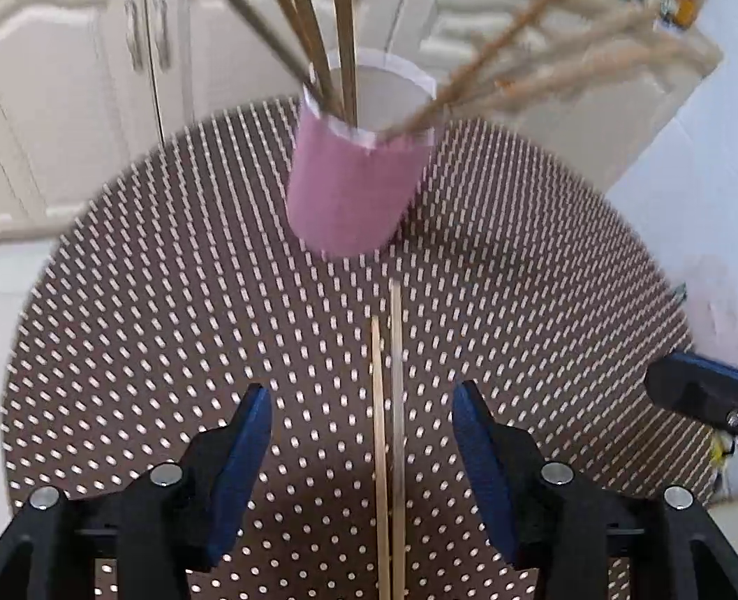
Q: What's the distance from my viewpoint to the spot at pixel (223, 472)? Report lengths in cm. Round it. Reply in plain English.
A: The spot at pixel (223, 472) sits 8 centimetres from the camera.
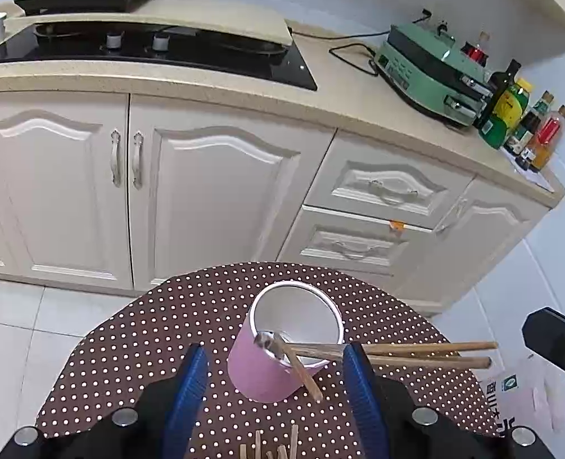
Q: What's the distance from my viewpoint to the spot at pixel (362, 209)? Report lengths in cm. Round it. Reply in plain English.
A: The spot at pixel (362, 209) sits 84 centimetres from the camera.
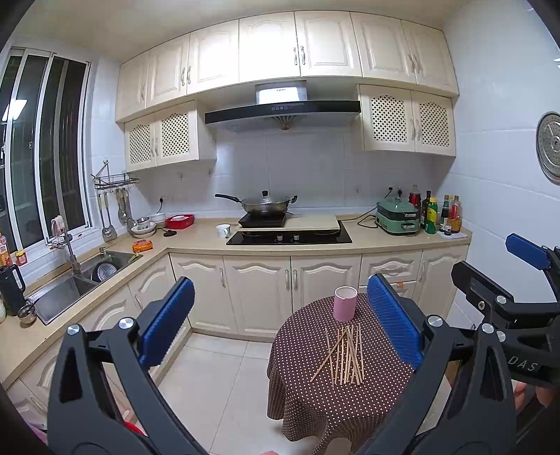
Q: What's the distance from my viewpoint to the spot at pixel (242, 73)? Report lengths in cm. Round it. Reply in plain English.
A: The spot at pixel (242, 73) sits 105 centimetres from the camera.
